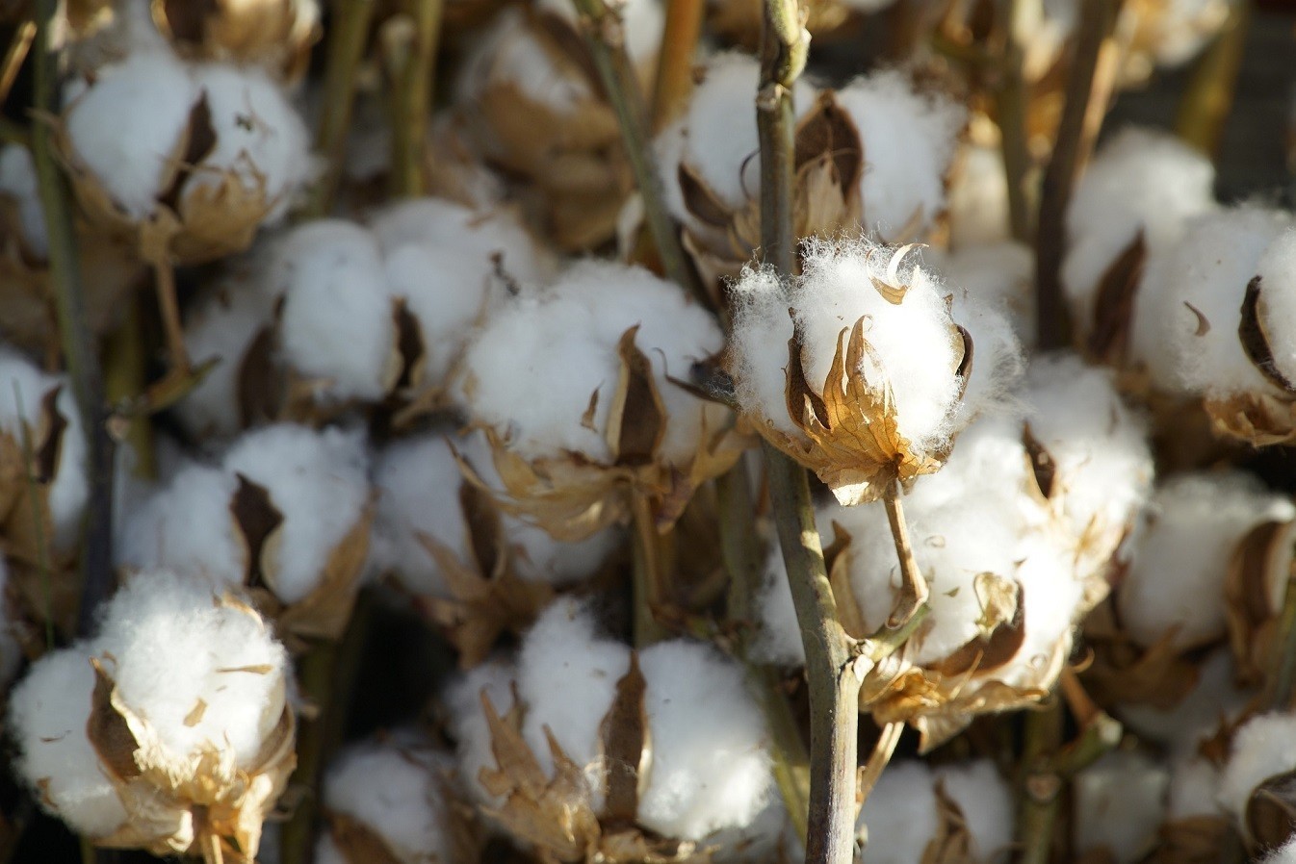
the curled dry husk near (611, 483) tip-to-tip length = 5.1 cm.
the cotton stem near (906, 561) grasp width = 0.3 cm.
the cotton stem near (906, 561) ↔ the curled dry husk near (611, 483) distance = 6.8 cm.
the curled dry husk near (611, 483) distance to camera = 41.1 cm.
